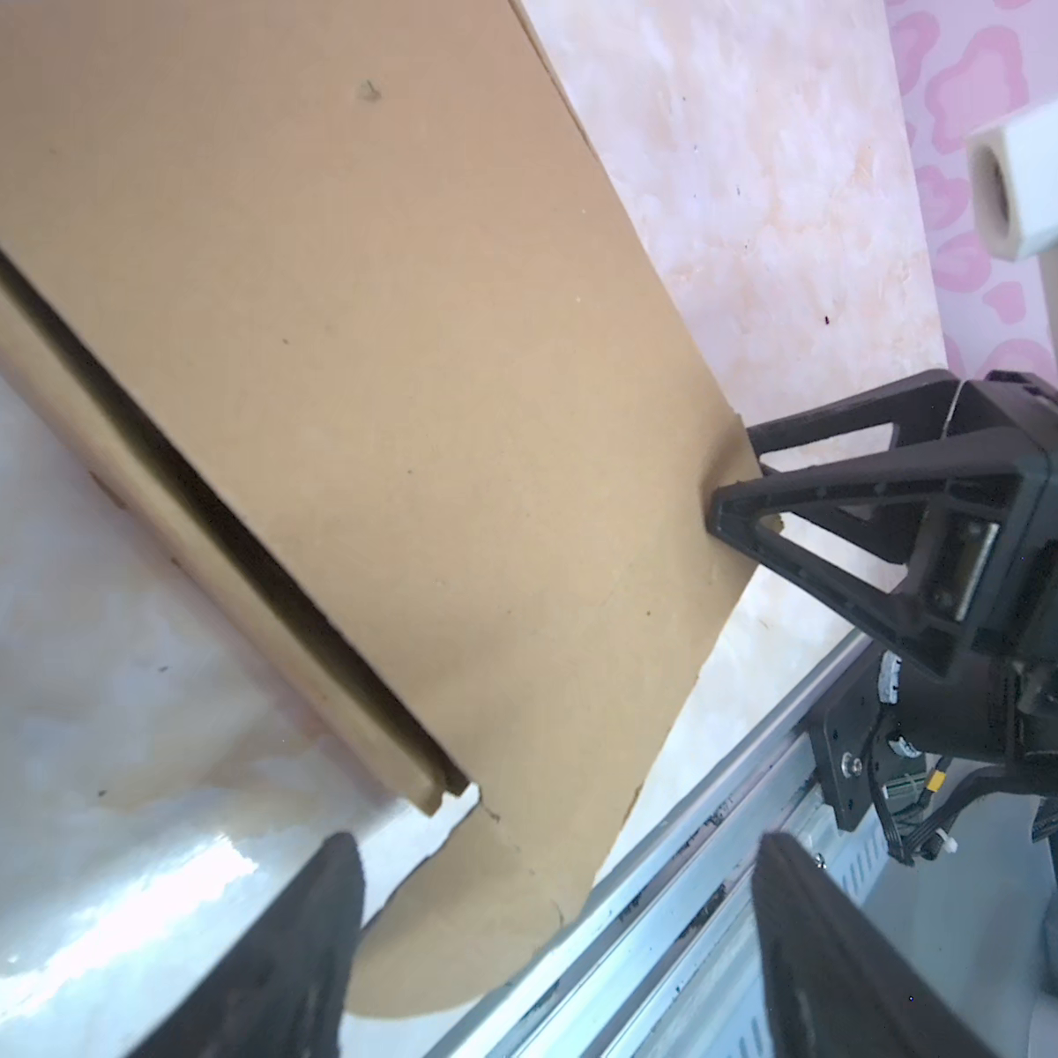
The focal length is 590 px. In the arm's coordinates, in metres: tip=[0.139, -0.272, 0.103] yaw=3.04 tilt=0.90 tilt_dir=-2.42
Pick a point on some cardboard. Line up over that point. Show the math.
Cardboard: at (270, 226)
Going straight down, the gripper lands at: (324, 763)
Offset right in the image: about -0.038 m
Offset up in the image: about 0.105 m
Image right, in the arm's axes = (cos(yaw), sin(yaw)) = (cos(3.04), sin(3.04)) = (-0.995, 0.101)
Image up, in the arm's axes = (-sin(yaw), cos(yaw)) = (-0.101, -0.995)
Move = offset right * image right + offset up * image up = -0.038 * (-0.995, 0.101) + 0.105 * (-0.101, -0.995) = (0.027, -0.108) m
New position = tip + move = (0.139, -0.272) + (0.027, -0.108) = (0.166, -0.380) m
Distance to move = sqrt(0.027^2 + (-0.108)^2) = 0.111 m
Lined up already (within 0.02 m)? 0.111 >= 0.02, so no
